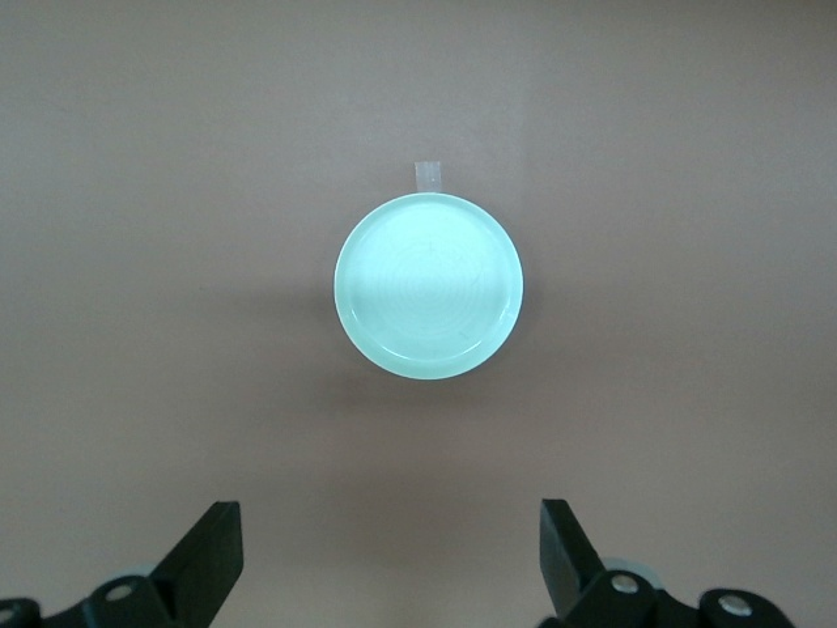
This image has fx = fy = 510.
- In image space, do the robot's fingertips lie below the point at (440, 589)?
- No
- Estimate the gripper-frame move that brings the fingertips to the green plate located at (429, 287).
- 1.7 centimeters right, 6.4 centimeters up, 35.3 centimeters forward
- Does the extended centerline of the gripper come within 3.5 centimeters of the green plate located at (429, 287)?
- No
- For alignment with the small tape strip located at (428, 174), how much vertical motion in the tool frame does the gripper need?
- 17.2 centimeters up
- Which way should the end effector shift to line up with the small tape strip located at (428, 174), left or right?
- Right
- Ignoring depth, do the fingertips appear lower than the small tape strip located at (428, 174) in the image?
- Yes
